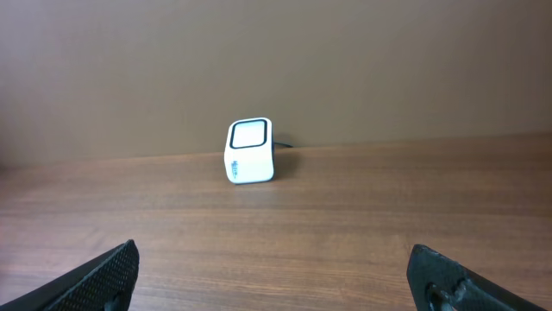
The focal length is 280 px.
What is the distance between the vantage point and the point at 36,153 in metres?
0.82

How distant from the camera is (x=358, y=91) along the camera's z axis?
56.0 cm

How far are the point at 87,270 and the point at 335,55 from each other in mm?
542

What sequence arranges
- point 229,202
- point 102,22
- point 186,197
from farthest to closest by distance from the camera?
1. point 102,22
2. point 186,197
3. point 229,202

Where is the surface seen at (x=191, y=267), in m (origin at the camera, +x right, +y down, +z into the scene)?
(-0.103, 0.142, 0.352)

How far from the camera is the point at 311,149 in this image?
61.7 cm

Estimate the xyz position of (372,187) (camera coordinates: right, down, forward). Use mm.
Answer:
(159, 54, 450)

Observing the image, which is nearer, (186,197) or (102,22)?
(186,197)

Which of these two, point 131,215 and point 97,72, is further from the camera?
point 97,72

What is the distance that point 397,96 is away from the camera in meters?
0.55

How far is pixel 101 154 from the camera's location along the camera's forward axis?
0.77 metres

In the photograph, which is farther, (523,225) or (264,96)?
(264,96)

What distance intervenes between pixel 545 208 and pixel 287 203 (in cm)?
33.5

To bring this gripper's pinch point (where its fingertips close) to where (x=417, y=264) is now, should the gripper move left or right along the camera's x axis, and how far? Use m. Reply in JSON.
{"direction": "right", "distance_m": 0.046}

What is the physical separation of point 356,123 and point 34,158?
36.32 inches

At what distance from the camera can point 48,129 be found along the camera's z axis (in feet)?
2.51

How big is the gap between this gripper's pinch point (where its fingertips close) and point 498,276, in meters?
0.30

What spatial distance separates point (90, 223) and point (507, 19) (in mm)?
789

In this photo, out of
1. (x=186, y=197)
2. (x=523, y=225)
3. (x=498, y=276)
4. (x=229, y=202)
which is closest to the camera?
(x=498, y=276)

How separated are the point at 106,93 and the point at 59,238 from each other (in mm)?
364

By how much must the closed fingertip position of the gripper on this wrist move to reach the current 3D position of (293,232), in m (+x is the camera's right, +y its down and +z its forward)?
(0.028, 0.072, 0.287)

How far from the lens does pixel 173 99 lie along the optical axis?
2.130 feet

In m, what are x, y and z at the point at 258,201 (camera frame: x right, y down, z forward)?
(-0.025, 0.079, 0.468)

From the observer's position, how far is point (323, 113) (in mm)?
595

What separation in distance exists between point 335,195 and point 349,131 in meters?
0.20

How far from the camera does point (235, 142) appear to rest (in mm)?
534

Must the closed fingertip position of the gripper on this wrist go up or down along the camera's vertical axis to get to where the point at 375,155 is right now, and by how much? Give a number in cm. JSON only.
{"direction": "up", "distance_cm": 3.2}
